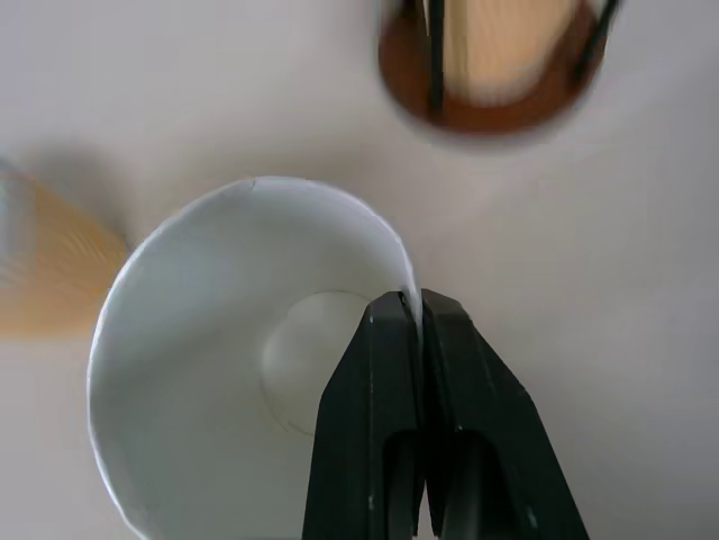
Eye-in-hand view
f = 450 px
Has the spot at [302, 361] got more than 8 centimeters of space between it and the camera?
yes
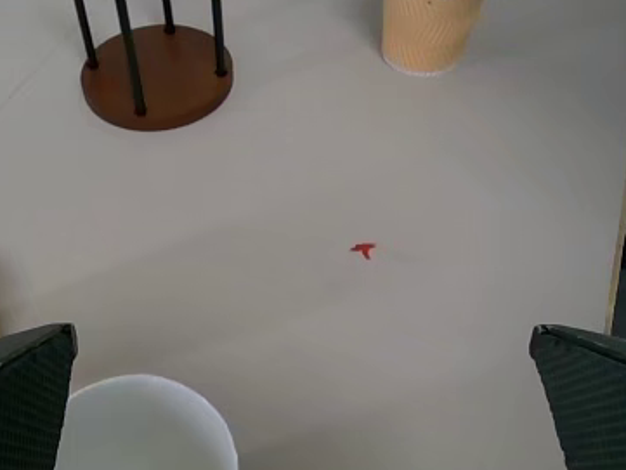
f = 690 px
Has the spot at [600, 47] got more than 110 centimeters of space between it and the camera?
no
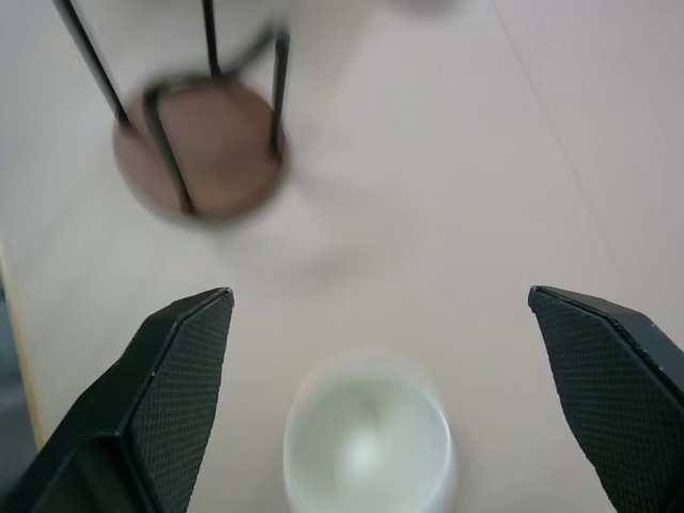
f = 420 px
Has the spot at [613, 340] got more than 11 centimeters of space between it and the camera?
no
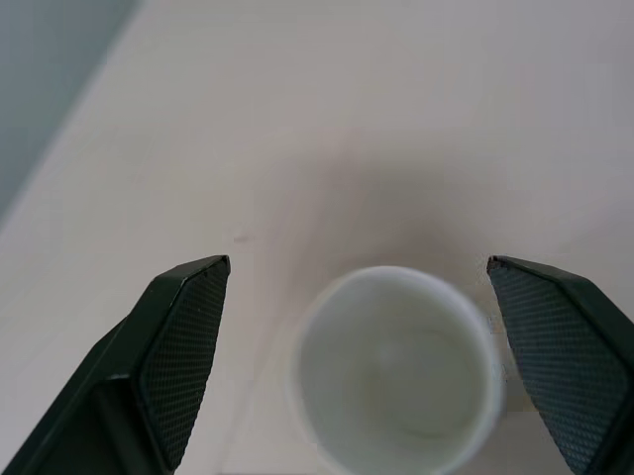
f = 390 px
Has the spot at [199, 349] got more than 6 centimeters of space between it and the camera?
yes
